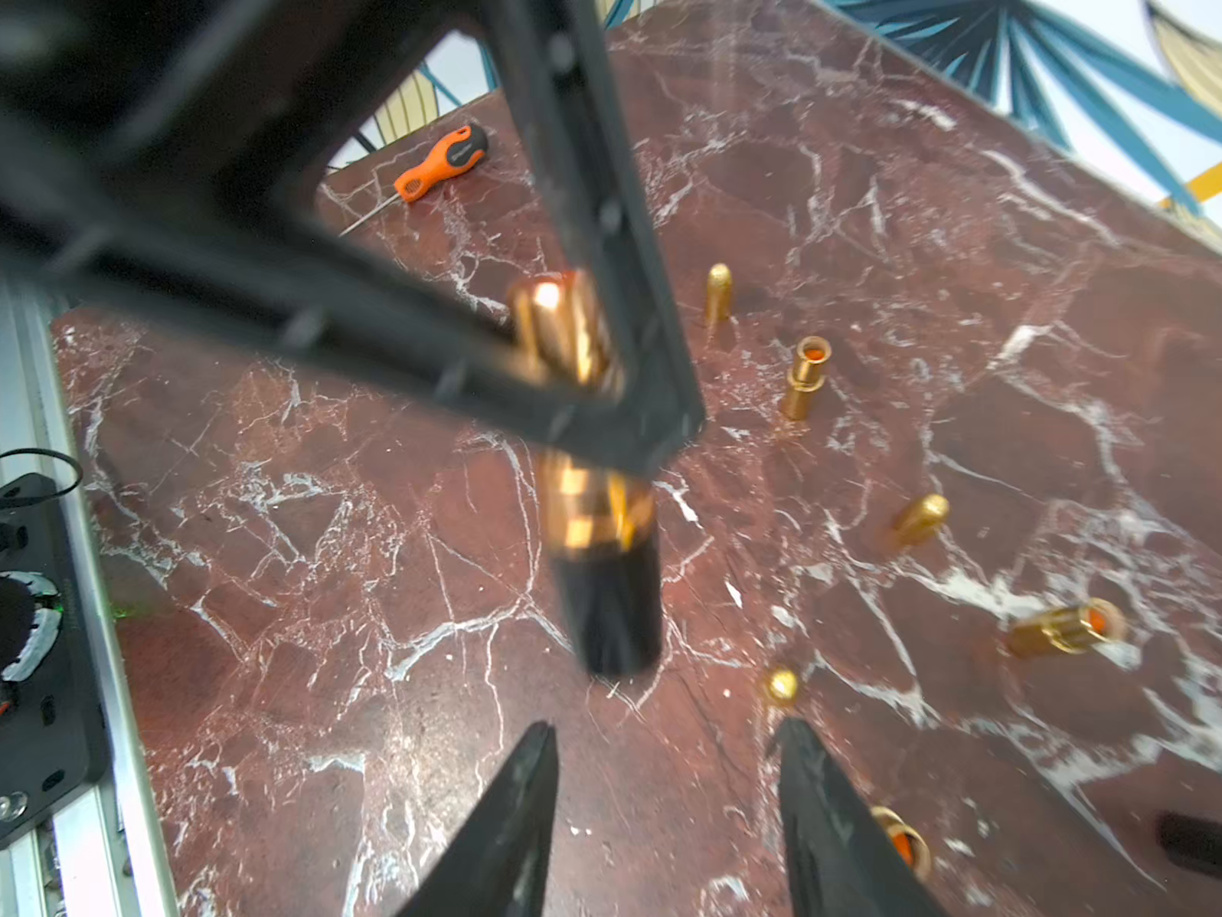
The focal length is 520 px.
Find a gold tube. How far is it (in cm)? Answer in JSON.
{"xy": [1067, 630], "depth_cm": 22.8}
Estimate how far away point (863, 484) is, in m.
0.307
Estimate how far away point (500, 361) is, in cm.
6.4
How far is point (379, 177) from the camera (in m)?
0.443
